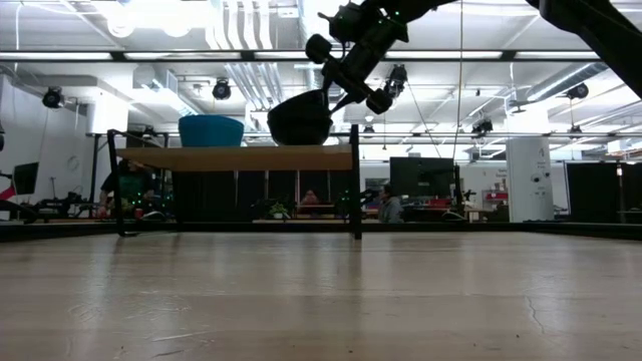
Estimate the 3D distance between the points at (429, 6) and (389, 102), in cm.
18.3
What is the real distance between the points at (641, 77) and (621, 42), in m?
0.052
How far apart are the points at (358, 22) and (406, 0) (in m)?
0.095
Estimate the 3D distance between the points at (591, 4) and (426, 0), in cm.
23.4
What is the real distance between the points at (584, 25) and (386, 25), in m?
0.290
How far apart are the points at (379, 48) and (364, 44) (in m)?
0.029
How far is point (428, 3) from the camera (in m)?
0.576
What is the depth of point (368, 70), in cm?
60.1
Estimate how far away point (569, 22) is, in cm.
46.2
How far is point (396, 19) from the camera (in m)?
0.613
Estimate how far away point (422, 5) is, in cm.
57.8
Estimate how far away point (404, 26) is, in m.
0.586
